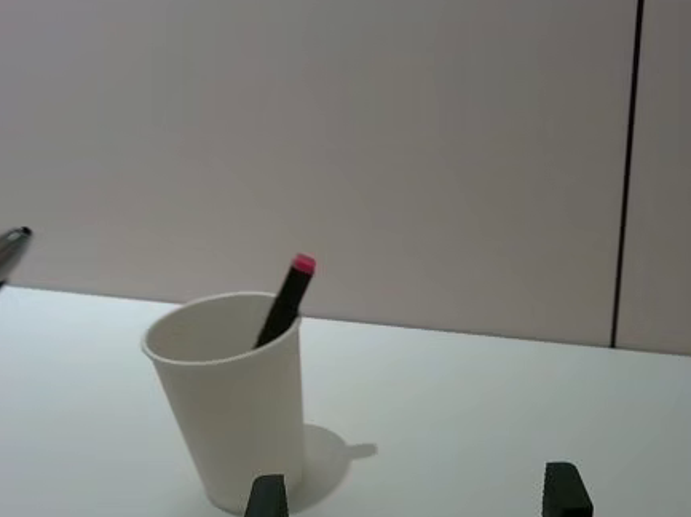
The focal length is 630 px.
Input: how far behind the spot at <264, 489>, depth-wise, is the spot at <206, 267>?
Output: About 479mm
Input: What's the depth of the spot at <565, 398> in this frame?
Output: About 429mm
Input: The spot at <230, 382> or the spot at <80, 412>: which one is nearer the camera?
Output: The spot at <230, 382>
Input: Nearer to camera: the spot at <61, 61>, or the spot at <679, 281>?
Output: The spot at <679, 281>
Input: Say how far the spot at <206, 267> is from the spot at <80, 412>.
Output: About 191mm
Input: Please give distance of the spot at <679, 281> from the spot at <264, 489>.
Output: About 395mm
